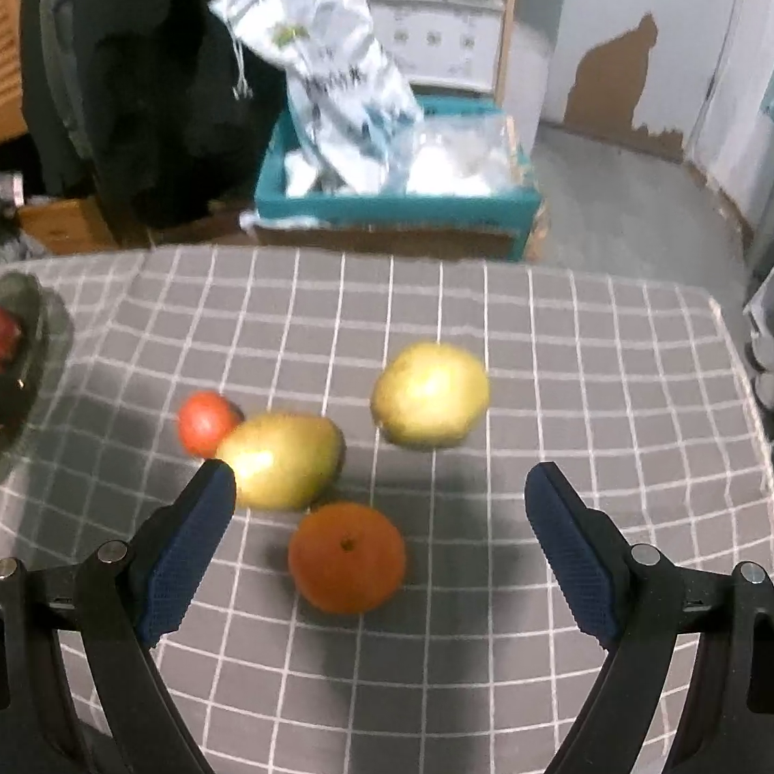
**How far from the camera would you say the orange at column 348, row 557 is? I need it in centimetres. A rough figure will do.**
20 centimeters.

**Edge to edge, how wide is the yellow pear at column 431, row 397? I need it in centimetres. A rough figure will do.**
7 centimeters.

